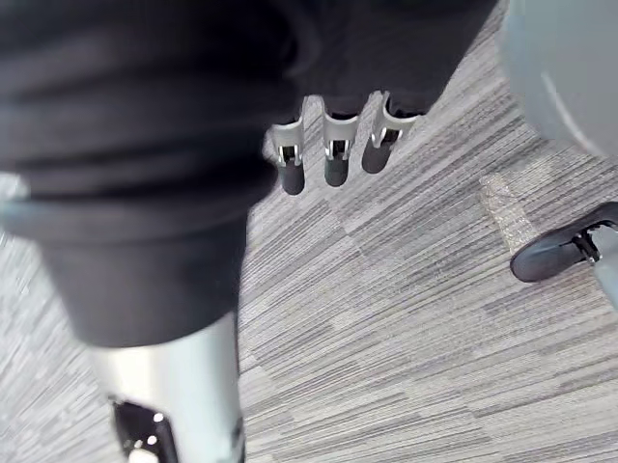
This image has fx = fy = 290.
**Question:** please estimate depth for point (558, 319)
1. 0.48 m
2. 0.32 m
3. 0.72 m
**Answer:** 1.

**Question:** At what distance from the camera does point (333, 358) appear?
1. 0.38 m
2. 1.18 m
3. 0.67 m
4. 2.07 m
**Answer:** 3.

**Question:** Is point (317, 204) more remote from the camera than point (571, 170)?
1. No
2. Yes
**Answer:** 2.

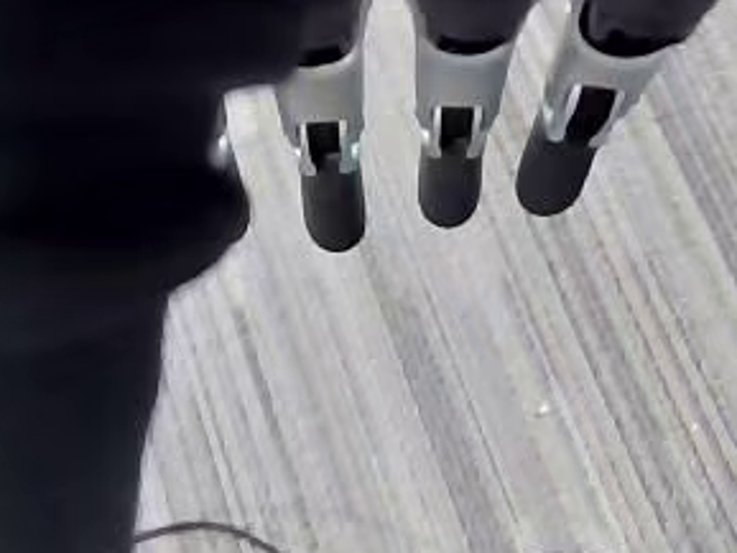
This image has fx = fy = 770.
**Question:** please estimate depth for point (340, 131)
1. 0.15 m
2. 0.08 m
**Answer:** 1.

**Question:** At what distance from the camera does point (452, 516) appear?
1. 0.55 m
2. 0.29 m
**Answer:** 1.

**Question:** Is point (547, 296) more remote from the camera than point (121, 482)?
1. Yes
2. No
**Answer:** 1.

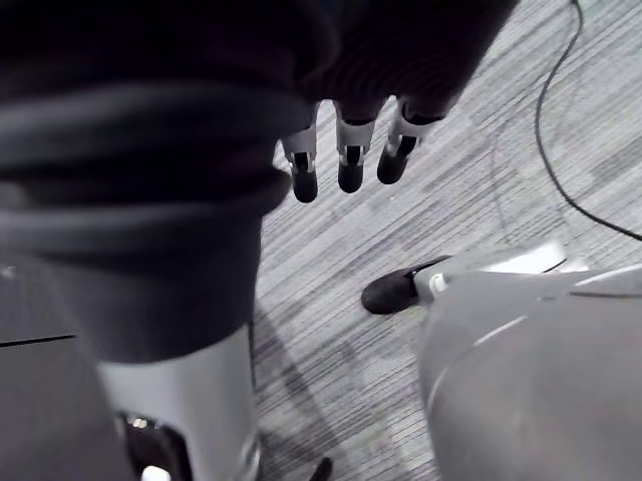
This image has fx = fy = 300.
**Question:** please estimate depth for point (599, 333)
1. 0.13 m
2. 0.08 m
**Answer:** 2.

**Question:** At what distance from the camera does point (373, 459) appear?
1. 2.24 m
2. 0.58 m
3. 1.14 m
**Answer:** 2.

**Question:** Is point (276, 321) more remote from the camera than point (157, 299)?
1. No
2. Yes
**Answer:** 2.

